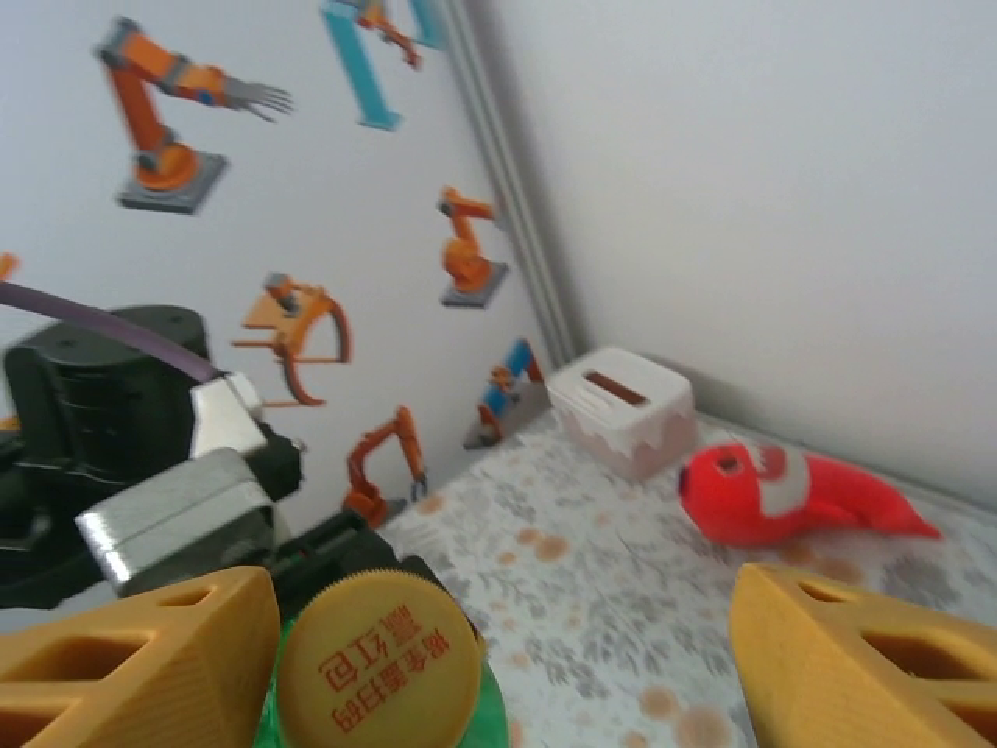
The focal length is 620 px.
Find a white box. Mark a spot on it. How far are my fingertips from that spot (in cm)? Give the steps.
Where the fingertips would meet: pixel (503, 596), depth ≈ 9.4 cm
White box: pixel (623, 409), depth ≈ 74.9 cm
Forward = object depth - fingertip depth = 74.9 - 9.4 = 65.5 cm
Right of the fingertips ≈ 15.0 cm
Down from the fingertips ≈ 1.0 cm
Total distance = sqrt(forward^2 + right^2 + down^2) = sqrt(65.5^2 + 15.0^2 + 1.0^2) = 67.2 cm
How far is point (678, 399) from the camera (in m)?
0.734
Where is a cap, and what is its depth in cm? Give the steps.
Location: (374, 655)
Opposite edges: (279, 658), (485, 658)
Apparent span = 485 - 279 = 206 px
True span ≈ 3.0 cm
Distance = focal length * true span / apparent span = 620 * 3.0 / 206 = 9.0 cm
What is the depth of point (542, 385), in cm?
105.3
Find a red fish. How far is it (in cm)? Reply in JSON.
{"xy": [795, 491], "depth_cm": 56.9}
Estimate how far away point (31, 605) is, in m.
0.254
